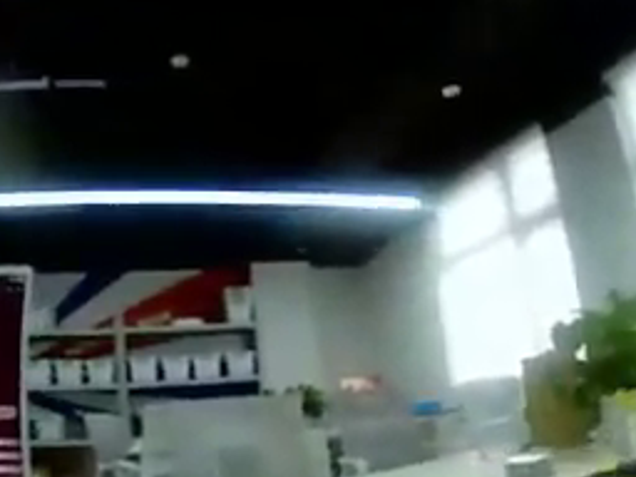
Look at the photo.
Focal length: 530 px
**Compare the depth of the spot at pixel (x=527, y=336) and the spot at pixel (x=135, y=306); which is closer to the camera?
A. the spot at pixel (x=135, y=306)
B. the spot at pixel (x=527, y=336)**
B. the spot at pixel (x=527, y=336)

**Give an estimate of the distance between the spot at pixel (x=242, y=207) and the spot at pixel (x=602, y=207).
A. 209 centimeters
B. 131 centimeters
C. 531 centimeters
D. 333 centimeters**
D. 333 centimeters

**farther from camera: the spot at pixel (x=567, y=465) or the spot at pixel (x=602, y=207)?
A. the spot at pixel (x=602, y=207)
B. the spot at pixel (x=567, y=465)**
A. the spot at pixel (x=602, y=207)

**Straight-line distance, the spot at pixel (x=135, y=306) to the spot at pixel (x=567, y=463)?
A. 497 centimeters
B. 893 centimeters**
A. 497 centimeters

